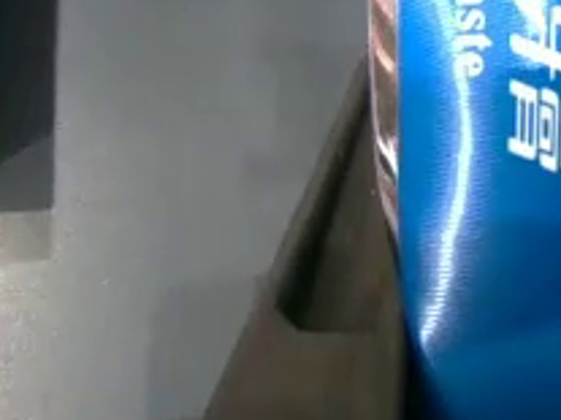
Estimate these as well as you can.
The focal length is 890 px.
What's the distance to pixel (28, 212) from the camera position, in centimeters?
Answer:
14.9 cm
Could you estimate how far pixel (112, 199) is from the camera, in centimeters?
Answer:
15.0 cm
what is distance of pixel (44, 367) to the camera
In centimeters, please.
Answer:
14.7 cm
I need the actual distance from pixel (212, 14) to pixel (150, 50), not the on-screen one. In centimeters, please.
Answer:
1.2 cm
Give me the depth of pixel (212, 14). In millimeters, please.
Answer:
158 mm
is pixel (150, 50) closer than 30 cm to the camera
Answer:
yes
